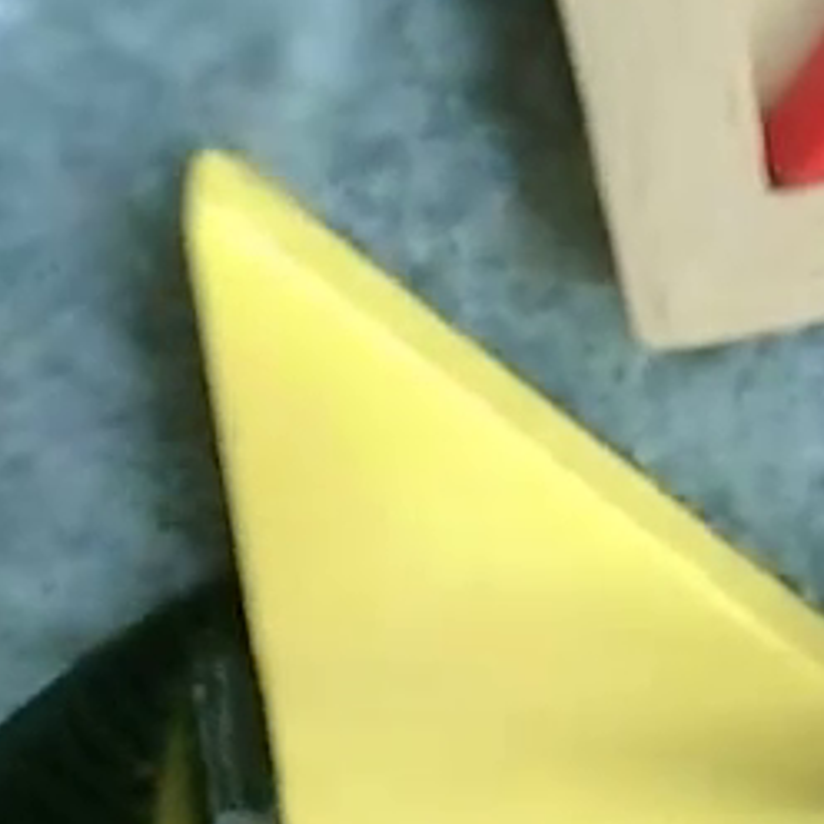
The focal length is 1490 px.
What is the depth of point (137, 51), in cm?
10.1
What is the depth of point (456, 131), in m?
0.103
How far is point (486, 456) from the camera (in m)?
0.109
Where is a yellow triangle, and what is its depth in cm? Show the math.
Pixel: (566, 732)
Edge pixels: (257, 652), (759, 569)
Size in pixels = √((759 − 257)² + (652 − 569)²) = 509 px
Real size ≈ 3.9 cm
Depth = focal length × real size / size in pixels = 1490 × 3.9 / 509 = 11.4 cm
